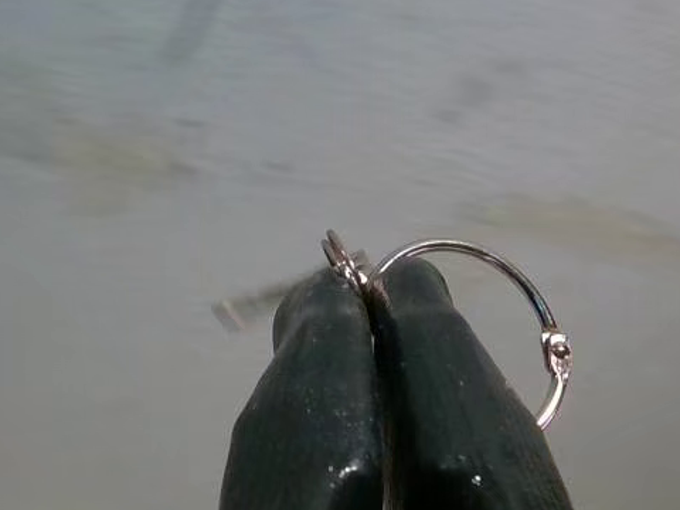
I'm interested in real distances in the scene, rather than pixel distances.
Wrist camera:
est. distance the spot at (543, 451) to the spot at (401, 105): 264 millimetres
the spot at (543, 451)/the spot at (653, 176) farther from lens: The spot at (653, 176)
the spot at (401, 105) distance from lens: 306 millimetres
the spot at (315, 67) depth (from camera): 295 millimetres
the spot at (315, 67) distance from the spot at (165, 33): 76 millimetres
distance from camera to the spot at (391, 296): 83 millimetres
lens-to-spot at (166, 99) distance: 300 millimetres
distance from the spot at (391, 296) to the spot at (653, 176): 299 millimetres
